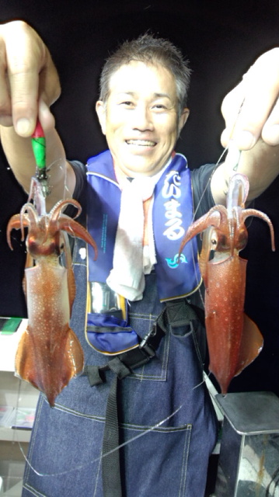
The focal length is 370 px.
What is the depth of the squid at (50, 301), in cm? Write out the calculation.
Endpoints: (35, 209), (48, 403)
Physical span ≈ 18.4 cm
Span in the image = √((48 - 35)² + (403 - 209)²) = 194 px
Distance from the camera = focal length · physical span / span in the image = 370 · 18.4 / 194 = 35.1 cm
